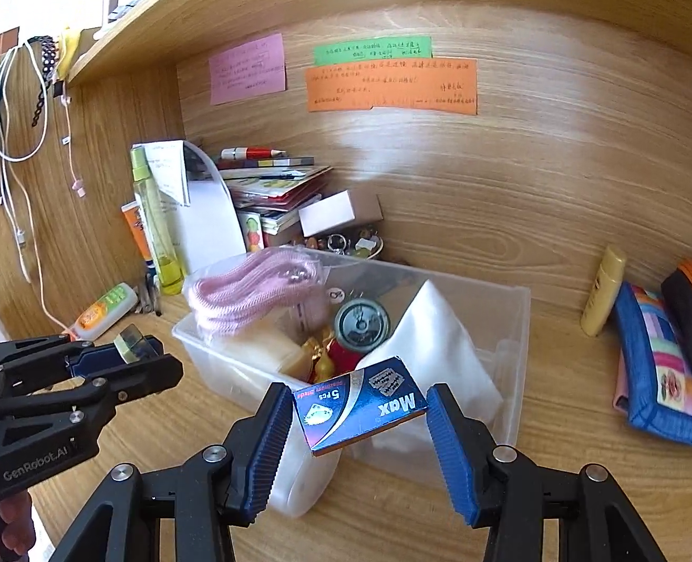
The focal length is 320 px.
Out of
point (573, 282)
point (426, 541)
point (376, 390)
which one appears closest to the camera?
point (376, 390)

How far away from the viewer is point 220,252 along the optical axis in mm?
387

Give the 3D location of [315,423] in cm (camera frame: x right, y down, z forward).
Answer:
(-1.1, 5.1, 10.8)

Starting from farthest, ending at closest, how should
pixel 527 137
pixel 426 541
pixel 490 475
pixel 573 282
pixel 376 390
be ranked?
pixel 573 282
pixel 527 137
pixel 426 541
pixel 376 390
pixel 490 475

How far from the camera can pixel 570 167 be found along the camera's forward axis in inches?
10.34

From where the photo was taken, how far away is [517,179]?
300mm

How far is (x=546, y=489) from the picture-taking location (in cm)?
5.6

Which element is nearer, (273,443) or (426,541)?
(273,443)

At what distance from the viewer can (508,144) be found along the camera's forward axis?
11.33 inches

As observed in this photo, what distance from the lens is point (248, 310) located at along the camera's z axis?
0.743ft

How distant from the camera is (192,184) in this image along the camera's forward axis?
0.351 meters

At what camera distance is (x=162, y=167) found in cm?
31.4

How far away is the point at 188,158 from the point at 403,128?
0.241m

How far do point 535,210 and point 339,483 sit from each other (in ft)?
1.067

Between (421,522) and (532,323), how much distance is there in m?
0.249

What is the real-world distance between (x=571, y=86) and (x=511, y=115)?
0.078 metres

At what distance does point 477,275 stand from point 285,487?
1.058 feet

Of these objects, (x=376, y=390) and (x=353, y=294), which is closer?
(x=376, y=390)

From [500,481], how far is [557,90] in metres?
0.343

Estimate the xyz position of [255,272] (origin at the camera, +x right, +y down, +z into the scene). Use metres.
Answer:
(-0.077, -0.008, 0.268)

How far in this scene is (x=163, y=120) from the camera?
431 mm

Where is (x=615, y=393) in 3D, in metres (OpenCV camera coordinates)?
(0.251, 0.098, 0.210)
